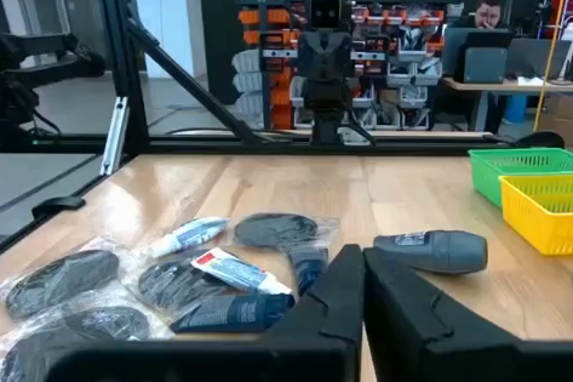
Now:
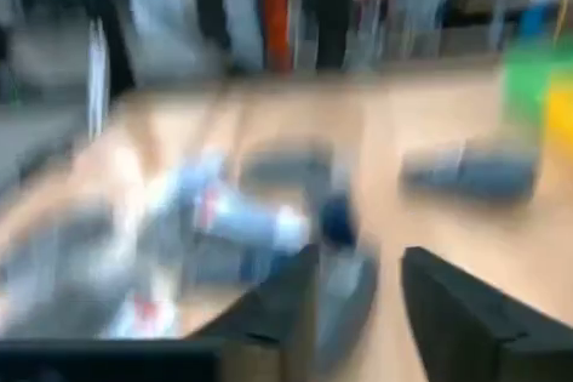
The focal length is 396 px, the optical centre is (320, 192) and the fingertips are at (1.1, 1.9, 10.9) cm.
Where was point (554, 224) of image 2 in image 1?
[501, 295]
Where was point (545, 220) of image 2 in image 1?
[494, 291]
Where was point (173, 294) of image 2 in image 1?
[169, 333]
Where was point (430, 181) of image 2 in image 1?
[400, 251]
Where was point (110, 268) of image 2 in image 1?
[113, 303]
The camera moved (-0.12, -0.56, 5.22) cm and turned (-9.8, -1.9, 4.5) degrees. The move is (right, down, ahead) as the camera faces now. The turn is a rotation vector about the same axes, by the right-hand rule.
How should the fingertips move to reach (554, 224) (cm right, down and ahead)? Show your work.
Same point in image 1: (501, 295)
Lens distortion: small
Corrected for the turn = (501, 295) rotated by (9.8, 1.9, -4.5) degrees = (517, 212)
Shift in x = 517 - 554 = -37 px
Pixels from centre = 517 - 320 = 197 px
Depth = (focal length * move right - pixels from centre * move ahead) / shift = (396 * (-0.12) - 197 * 5.22) / (-37) = (-47.52 - 1028.34) / (-37) = -1075.86 / (-37) = 29.1 cm
Right of the camera: about 17.3 cm
Down from the camera: about 2.4 cm
From the fingertips = (right, down, depth) - fingertips = (17.3, 2.4, 29.1) - (1.1, 1.9, 10.9) = (16.2, 0.5, 18.2) cm
Between the fingers? no
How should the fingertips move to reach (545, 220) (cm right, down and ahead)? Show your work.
Same point in image 1: (494, 291)
Lens distortion: small
Corrected for the turn = (494, 291) rotated by (9.8, 1.9, -4.5) degrees = (510, 208)
Shift in x = 510 - 545 = -35 px
Pixels from centre = 510 - 320 = 190 px
Depth = (focal length * move right - pixels from centre * move ahead) / shift = (396 * (-0.12) - 190 * 5.22) / (-35) = (-47.52 - 991.8) / (-35) = -1039.32 / (-35) = 29.7 cm
Right of the camera = (x - centre x) * depth / focal length = (545 - 320) * 29.7 / 396 = 16.9 cm
Down from the camera = (y - centre y) * depth / focal length = (220 - 192) * 29.7 / 396 = 2.1 cm
From the fingertips = (right, down, depth) - fingertips = (16.9, 2.1, 29.7) - (1.1, 1.9, 10.9) = (15.8, 0.2, 18.8) cm
Between the fingers? no
